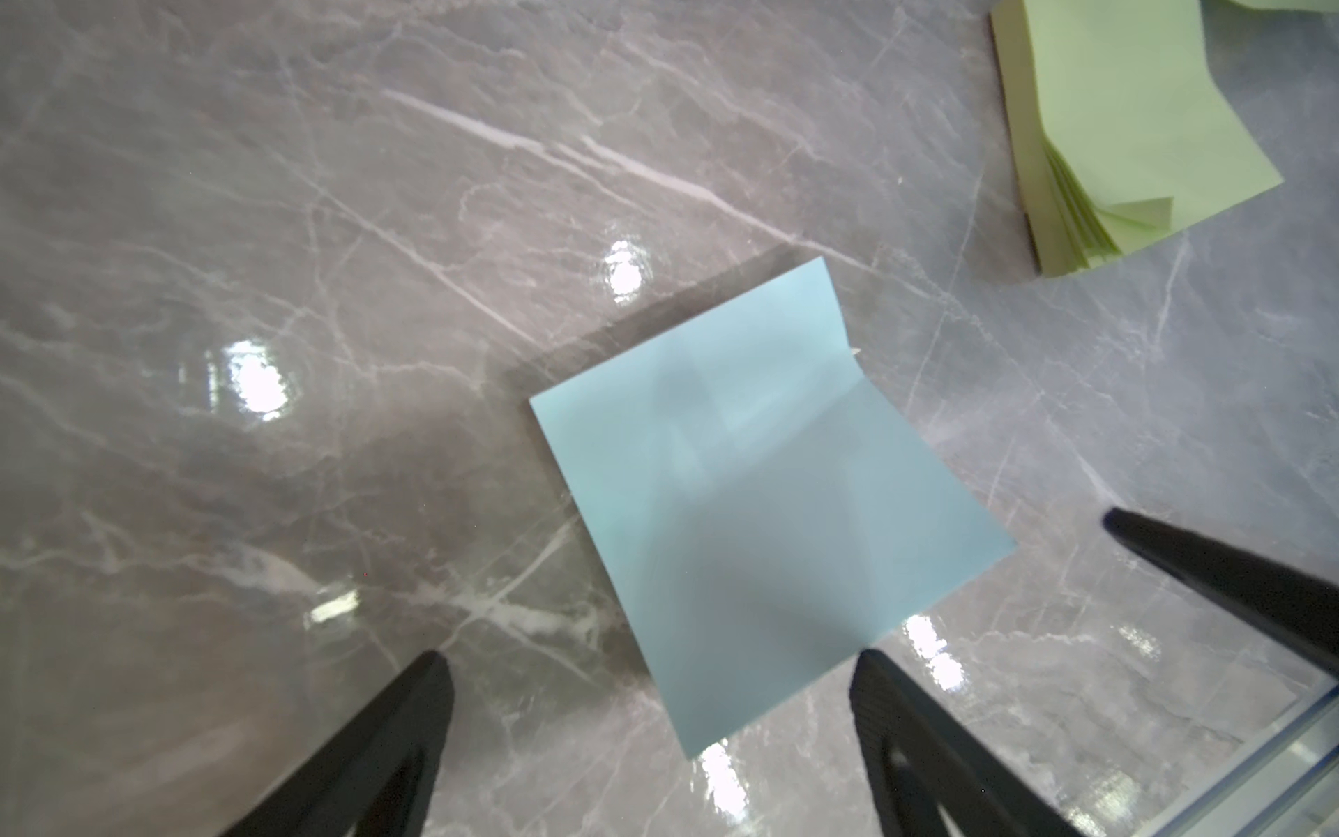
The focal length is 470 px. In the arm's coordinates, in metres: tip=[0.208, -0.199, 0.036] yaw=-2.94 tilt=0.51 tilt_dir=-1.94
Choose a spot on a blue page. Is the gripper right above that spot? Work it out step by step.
Blue page: pixel (746, 501)
Where the gripper would land: (655, 675)
Gap right in the picture ≈ 0.025 m
Gap up in the picture ≈ 0.031 m
Picture right, in the arm's axes = (cos(yaw), sin(yaw)) = (cos(-2.94), sin(-2.94)) = (-0.980, -0.200)
Picture up, in the arm's axes = (-sin(yaw), cos(yaw)) = (0.200, -0.980)
Move = gap right × picture right + gap up × picture up = 0.025 × (-0.980, -0.200) + 0.031 × (0.200, -0.980) = (-0.018, -0.035) m
Goal = tip + move = (0.208, -0.199) + (-0.018, -0.035) = (0.190, -0.234) m
Length of the move = √((-0.018)² + (-0.035)²) = 0.039 m
Lined up (within 0.02 m)? 0.039 ≥ 0.02, so no
